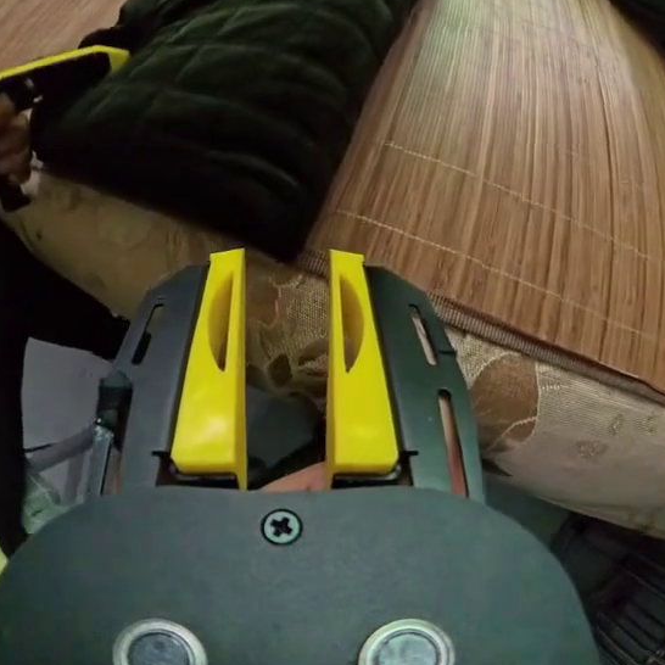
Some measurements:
(1) how far is it the spot at pixel (469, 56) to the spot at pixel (188, 88)
Use cm. Return JSON.
Solution: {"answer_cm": 25.9}
(2) Which sits in front relative to the camera, the spot at pixel (535, 407) or the spot at pixel (240, 49)? Return JSON.
Solution: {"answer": "spot at pixel (240, 49)"}
(3) Figure out the depth difference between the spot at pixel (469, 56) and the closer spot at pixel (188, 88)
Use cm. Return JSON.
Solution: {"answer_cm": 8.3}
(4) Camera-to-spot at pixel (84, 400) range (cm)? Return JSON.
Solution: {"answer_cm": 74.2}
